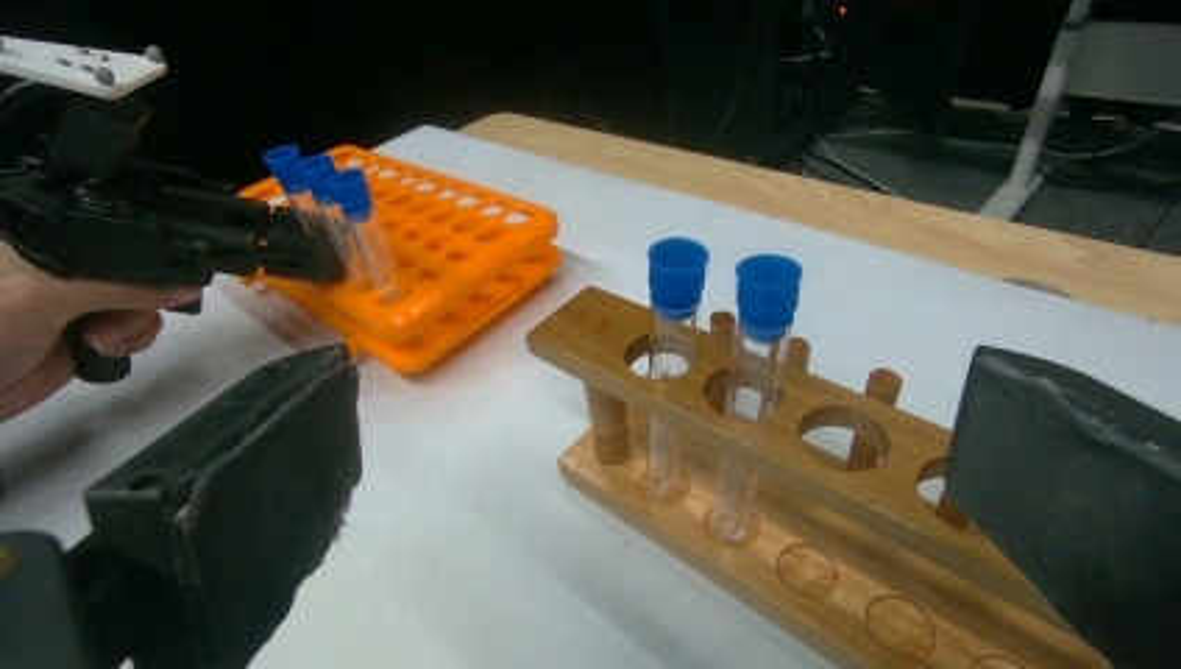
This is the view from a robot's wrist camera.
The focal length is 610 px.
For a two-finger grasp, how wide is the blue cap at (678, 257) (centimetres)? 1.4
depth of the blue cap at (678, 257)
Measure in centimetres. 16.7
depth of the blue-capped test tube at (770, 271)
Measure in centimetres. 15.3
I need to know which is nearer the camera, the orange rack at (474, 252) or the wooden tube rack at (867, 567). wooden tube rack
